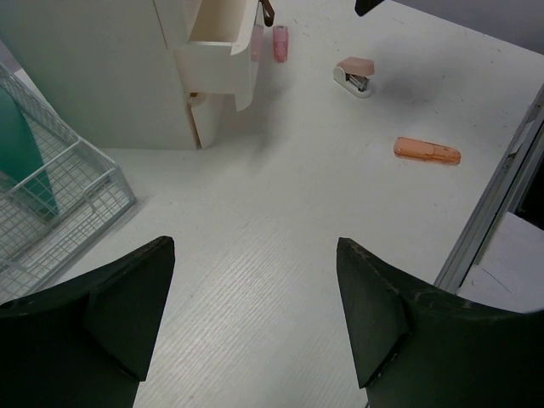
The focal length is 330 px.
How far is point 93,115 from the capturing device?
0.410 meters

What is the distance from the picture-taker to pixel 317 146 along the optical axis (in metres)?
0.461

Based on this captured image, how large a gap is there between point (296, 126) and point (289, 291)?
0.240 metres

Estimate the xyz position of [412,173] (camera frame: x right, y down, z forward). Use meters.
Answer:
(0.193, -0.044, 0.436)

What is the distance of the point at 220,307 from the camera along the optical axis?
35.6 centimetres

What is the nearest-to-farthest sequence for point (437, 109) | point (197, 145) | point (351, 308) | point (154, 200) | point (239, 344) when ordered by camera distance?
1. point (351, 308)
2. point (239, 344)
3. point (154, 200)
4. point (197, 145)
5. point (437, 109)

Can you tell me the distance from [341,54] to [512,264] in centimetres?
40.1

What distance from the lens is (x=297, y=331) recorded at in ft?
1.121

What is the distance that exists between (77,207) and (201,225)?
163 millimetres

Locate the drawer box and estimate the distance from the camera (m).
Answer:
[101, 76], 0.357 m

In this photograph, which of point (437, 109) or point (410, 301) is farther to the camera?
point (437, 109)

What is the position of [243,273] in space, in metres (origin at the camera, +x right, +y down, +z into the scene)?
(-0.025, 0.074, 0.374)

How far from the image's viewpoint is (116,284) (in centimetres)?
9.3

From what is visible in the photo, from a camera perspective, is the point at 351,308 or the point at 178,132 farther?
the point at 178,132

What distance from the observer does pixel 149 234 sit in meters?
0.400

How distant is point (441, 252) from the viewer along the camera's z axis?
1.253 ft

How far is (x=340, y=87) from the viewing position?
1.703 ft

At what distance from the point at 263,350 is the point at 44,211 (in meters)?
0.307
